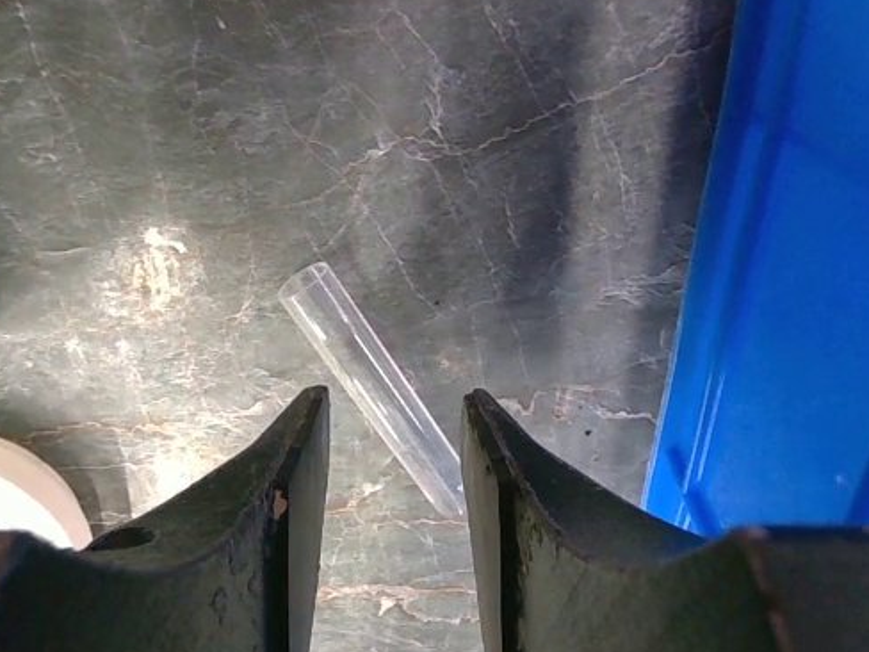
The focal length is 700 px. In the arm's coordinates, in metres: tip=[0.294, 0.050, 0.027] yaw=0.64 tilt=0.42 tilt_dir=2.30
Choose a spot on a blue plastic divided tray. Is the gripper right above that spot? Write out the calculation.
Blue plastic divided tray: pixel (820, 407)
Where the gripper would land: (396, 361)
Offset right in the image ≈ 0.064 m
Offset up in the image ≈ 0.027 m (measured parallel to the ground, though from here the point appears below the landing spot)
Image right, in the arm's axes = (cos(yaw), sin(yaw)) = (cos(0.64), sin(0.64)) = (0.802, 0.597)
Image up, in the arm's axes = (-sin(yaw), cos(yaw)) = (-0.597, 0.802)
Move = offset right × image right + offset up × image up = 0.064 × (0.802, 0.597) + 0.027 × (-0.597, 0.802) = (0.035, 0.060) m
Goal = tip + move = (0.294, 0.050) + (0.035, 0.060) = (0.329, 0.110) m
Length of the move = √(0.035² + 0.060²) = 0.069 m
Lined up (within 0.02 m)? 0.069 ≥ 0.02, so no
